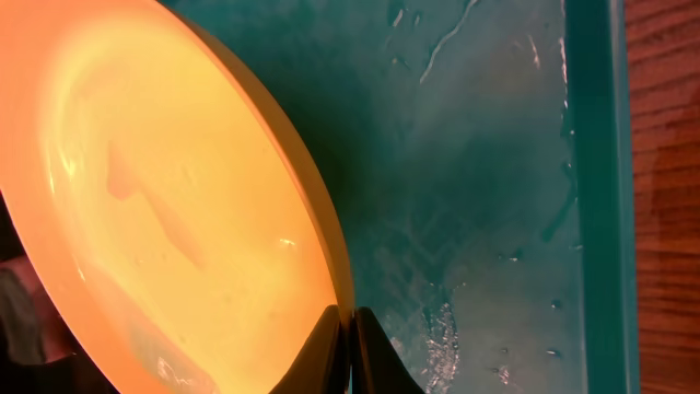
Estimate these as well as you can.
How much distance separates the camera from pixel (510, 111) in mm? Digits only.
160
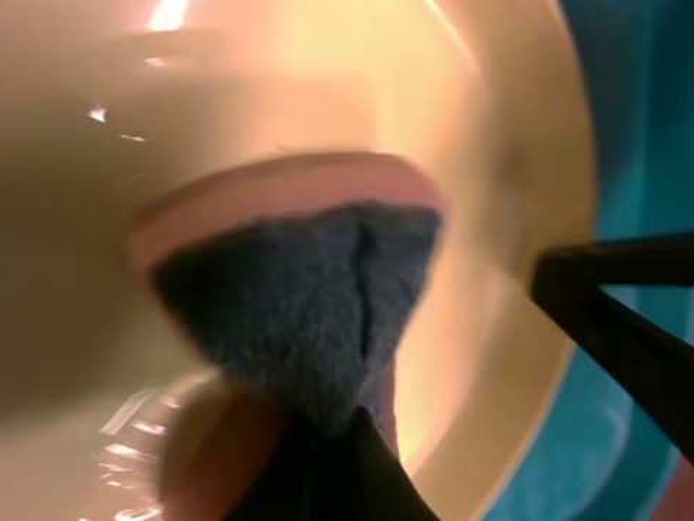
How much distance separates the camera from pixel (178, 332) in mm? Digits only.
96
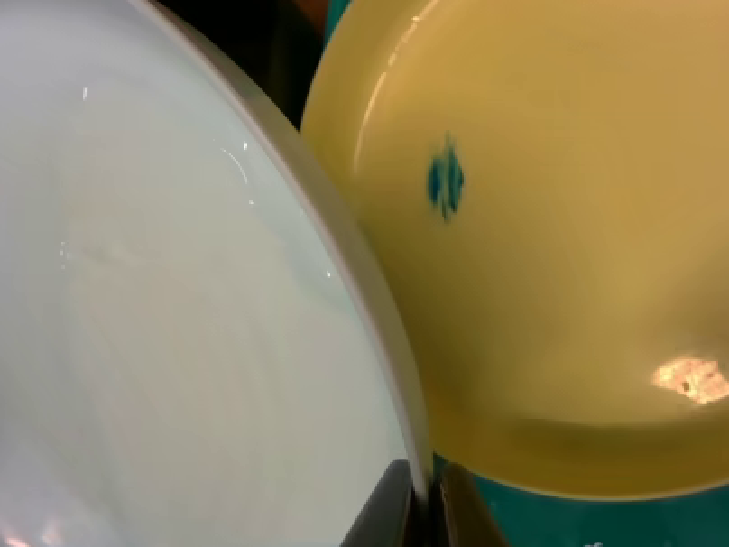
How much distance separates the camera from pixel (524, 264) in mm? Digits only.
176
